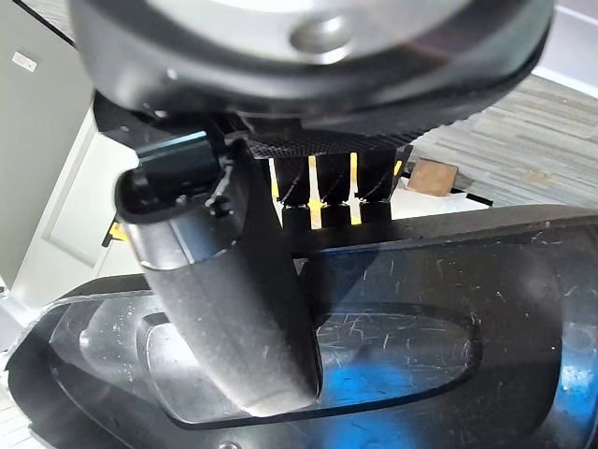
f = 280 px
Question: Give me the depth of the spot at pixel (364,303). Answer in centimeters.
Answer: 10.2 centimeters or so.

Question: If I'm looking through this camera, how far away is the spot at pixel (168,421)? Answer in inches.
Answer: I'd say 6.1 inches.

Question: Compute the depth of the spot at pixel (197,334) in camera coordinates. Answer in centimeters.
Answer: The depth is 6.9 centimeters.

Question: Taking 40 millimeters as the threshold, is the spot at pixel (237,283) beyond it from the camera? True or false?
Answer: true

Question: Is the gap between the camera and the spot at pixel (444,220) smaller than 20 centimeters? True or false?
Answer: true

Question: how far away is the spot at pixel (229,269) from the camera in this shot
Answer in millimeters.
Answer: Around 63 millimeters.

